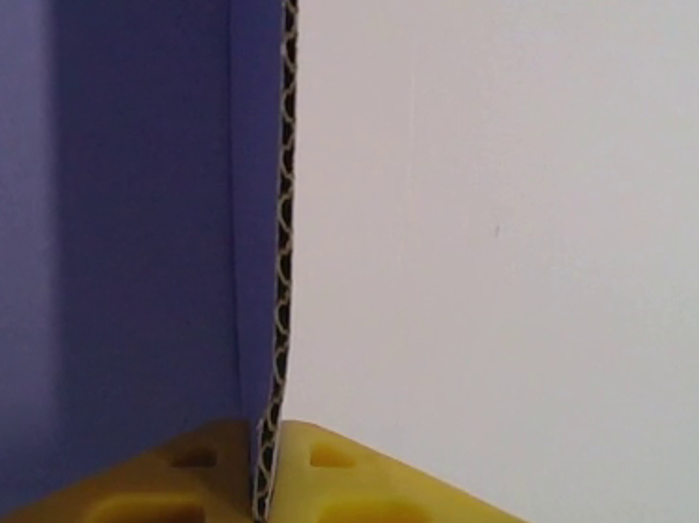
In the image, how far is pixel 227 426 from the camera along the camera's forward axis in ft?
0.293

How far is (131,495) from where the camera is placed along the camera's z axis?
0.237 ft

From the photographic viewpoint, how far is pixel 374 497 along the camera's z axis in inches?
2.95

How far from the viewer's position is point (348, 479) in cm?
7.7

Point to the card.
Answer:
(288, 99)

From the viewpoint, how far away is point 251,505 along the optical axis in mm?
72

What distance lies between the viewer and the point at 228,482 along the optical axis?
76mm

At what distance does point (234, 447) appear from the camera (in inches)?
3.28
